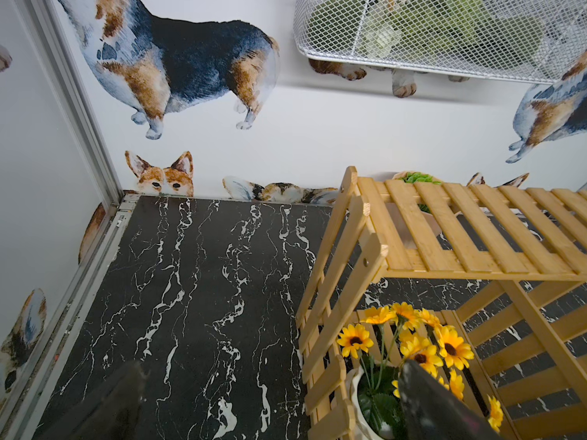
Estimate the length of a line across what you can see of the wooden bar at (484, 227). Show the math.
Real span ~ 9.2 cm
Edges: (453, 184), (517, 272)
Apparent span = sqrt((517 - 453)**2 + (272 - 184)**2) = 109 px
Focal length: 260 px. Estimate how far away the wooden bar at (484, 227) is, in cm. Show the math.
Distance from the camera = focal length * real span / apparent span = 260 * 9.2 / 109 = 21.9 cm
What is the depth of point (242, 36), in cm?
42.5
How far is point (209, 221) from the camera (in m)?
0.574
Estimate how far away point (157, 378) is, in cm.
36.9
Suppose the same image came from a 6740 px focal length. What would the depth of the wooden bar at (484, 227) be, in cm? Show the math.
Distance from the camera = focal length * real span / apparent span = 6740 * 9.2 / 109 = 568.9 cm
